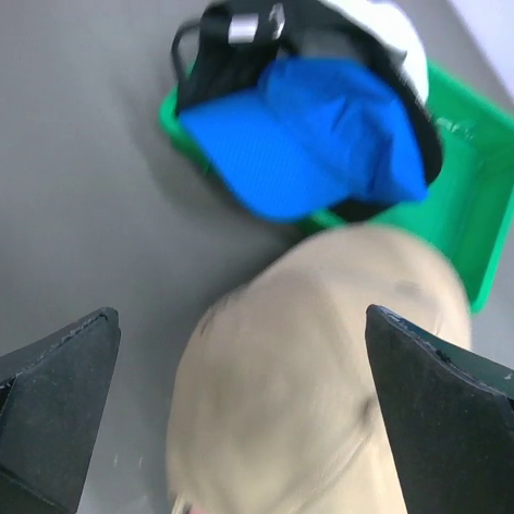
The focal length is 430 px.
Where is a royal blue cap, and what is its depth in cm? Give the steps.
Position in the image: (310, 141)
Endpoints: (205, 152), (408, 120)
Apparent size = √((408 − 205)² + (152 − 120)²) = 206 px
Real size ≈ 17.4 cm
Depth = focal length × real size ÷ apparent size = 430 × 17.4 ÷ 206 = 36.3 cm
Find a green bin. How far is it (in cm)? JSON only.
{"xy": [465, 217], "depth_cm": 51.0}
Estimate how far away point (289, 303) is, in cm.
21.3
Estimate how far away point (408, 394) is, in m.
0.110
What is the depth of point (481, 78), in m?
0.584
